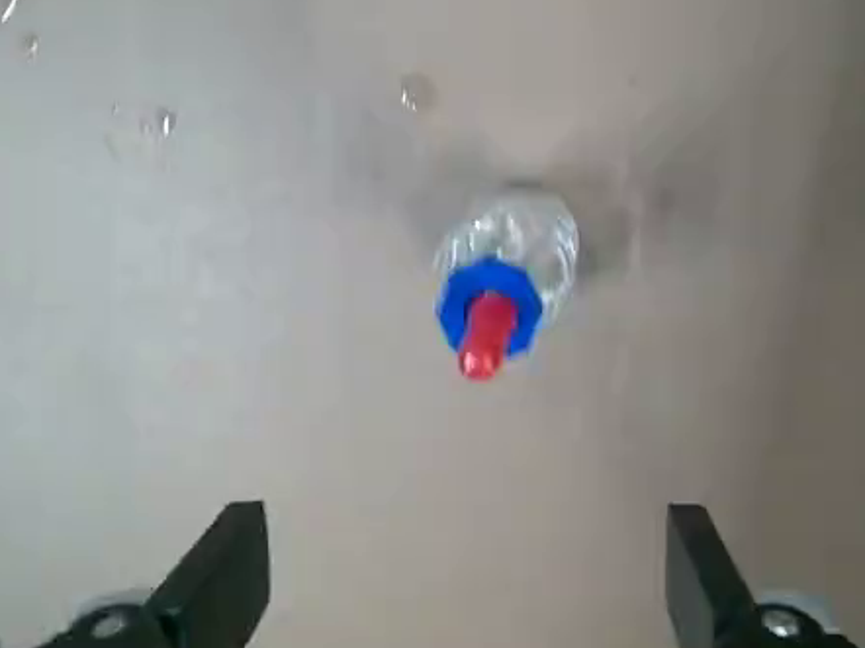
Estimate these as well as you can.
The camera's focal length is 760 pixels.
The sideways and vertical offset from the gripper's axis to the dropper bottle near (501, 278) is 0.4 cm right and 3.5 cm up.
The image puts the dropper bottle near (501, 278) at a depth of 25.4 cm.
